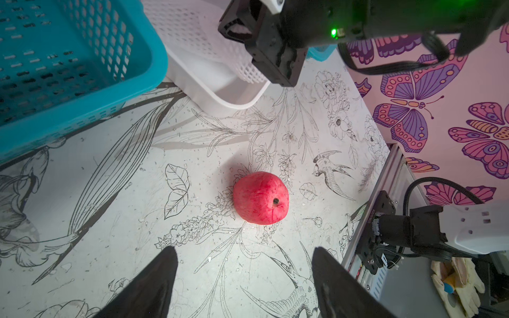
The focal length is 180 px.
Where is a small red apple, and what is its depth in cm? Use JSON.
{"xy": [260, 191], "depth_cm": 22.4}
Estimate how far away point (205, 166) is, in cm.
26.3
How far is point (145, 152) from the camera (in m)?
0.229
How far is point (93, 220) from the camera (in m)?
0.191
